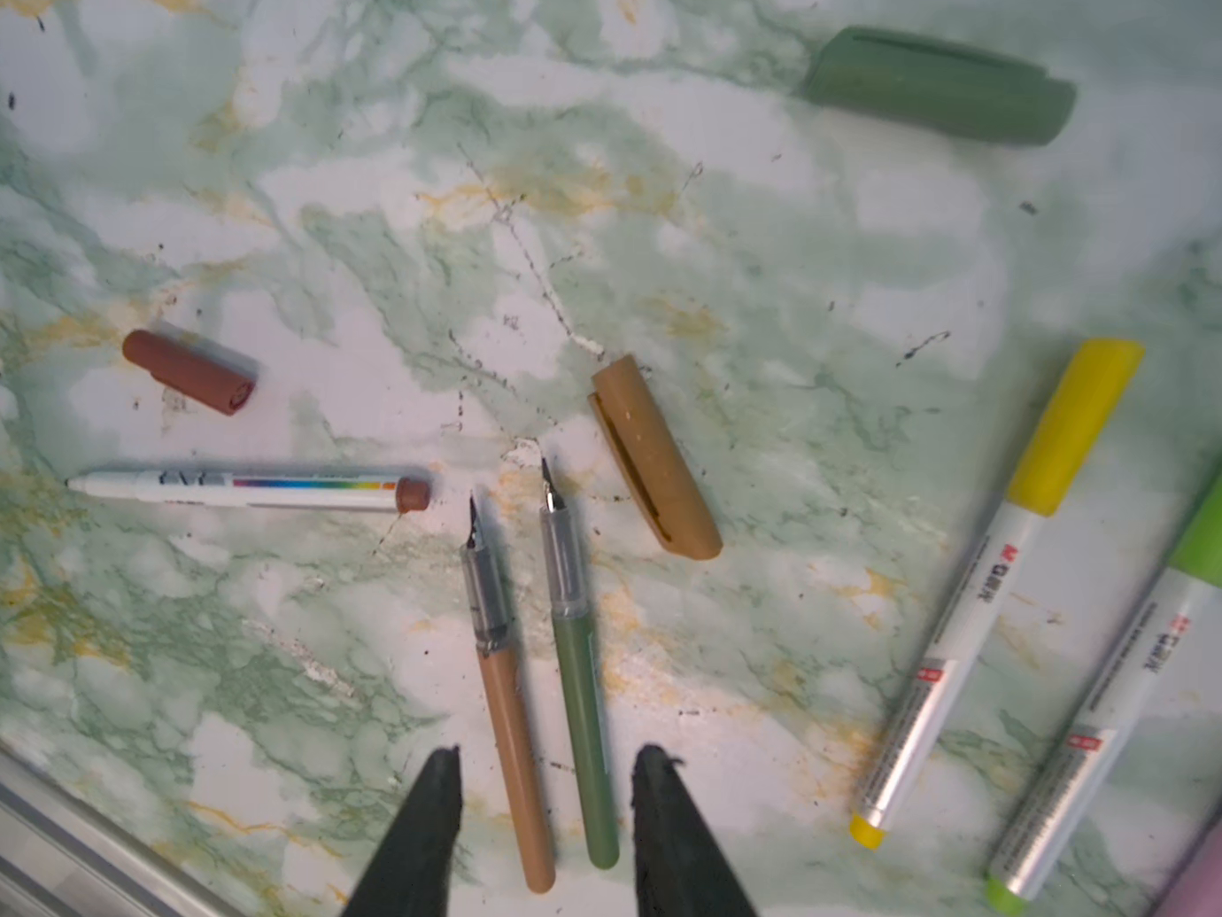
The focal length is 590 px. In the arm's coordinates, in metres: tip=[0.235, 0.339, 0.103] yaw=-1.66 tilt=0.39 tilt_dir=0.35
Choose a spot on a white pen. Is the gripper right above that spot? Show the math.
White pen: pixel (166, 487)
Where the gripper would land: (582, 592)
Error right in the image: about -0.137 m
Error up in the image: about 0.025 m
Image right, in the arm's axes = (cos(yaw), sin(yaw)) = (cos(-1.66), sin(-1.66)) = (-0.089, -0.996)
Image up, in the arm's axes = (-sin(yaw), cos(yaw)) = (0.996, -0.089)
Move = error right * image right + error up * image up = -0.137 * (-0.089, -0.996) + 0.025 * (0.996, -0.089) = (0.037, 0.134) m
Goal = tip + move = (0.235, 0.339) + (0.037, 0.134) = (0.272, 0.473) m
Length of the move = sqrt(0.037^2 + 0.134^2) = 0.139 m
Lined up (within 0.02 m)? 0.139 >= 0.02, so no
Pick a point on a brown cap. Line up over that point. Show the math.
Brown cap: pixel (638, 436)
Where the gripper would land: (582, 592)
Error right in the image: about 0.015 m
Error up in the image: about 0.044 m
Image right, in the arm's axes = (cos(yaw), sin(yaw)) = (cos(-1.66), sin(-1.66)) = (-0.089, -0.996)
Image up, in the arm's axes = (-sin(yaw), cos(yaw)) = (0.996, -0.089)
Move = error right * image right + error up * image up = 0.015 * (-0.089, -0.996) + 0.044 * (0.996, -0.089) = (0.042, -0.019) m
Goal = tip + move = (0.235, 0.339) + (0.042, -0.019) = (0.277, 0.320) m
Length of the move = sqrt(0.042^2 + (-0.019)^2) = 0.046 m
Lined up before moving (within 0.02 m)? 0.046 >= 0.02, so no
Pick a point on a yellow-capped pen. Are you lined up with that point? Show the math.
Yellow-capped pen: pixel (1105, 361)
Where the gripper would land: (582, 592)
Error right in the image: about 0.123 m
Error up in the image: about 0.063 m
Image right, in the arm's axes = (cos(yaw), sin(yaw)) = (cos(-1.66), sin(-1.66)) = (-0.089, -0.996)
Image up, in the arm's axes = (-sin(yaw), cos(yaw)) = (0.996, -0.089)
Move = error right * image right + error up * image up = 0.123 * (-0.089, -0.996) + 0.063 * (0.996, -0.089) = (0.052, -0.128) m
Goal = tip + move = (0.235, 0.339) + (0.052, -0.128) = (0.287, 0.211) m
Length of the move = sqrt(0.052^2 + (-0.128)^2) = 0.138 m
Lined up (within 0.02 m)? 0.138 >= 0.02, so no
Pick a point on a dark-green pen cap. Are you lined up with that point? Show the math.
Dark-green pen cap: pixel (957, 89)
Where the gripper would land: (582, 592)
Error right in the image: about 0.087 m
Error up in the image: about 0.122 m
Image right, in the arm's axes = (cos(yaw), sin(yaw)) = (cos(-1.66), sin(-1.66)) = (-0.089, -0.996)
Image up, in the arm's axes = (-sin(yaw), cos(yaw)) = (0.996, -0.089)
Move = error right * image right + error up * image up = 0.087 * (-0.089, -0.996) + 0.122 * (0.996, -0.089) = (0.114, -0.098) m
Goal = tip + move = (0.235, 0.339) + (0.114, -0.098) = (0.349, 0.241) m
Length of the move = sqrt(0.114^2 + (-0.098)^2) = 0.150 m
Lined up (within 0.02 m)? 0.150 >= 0.02, so no
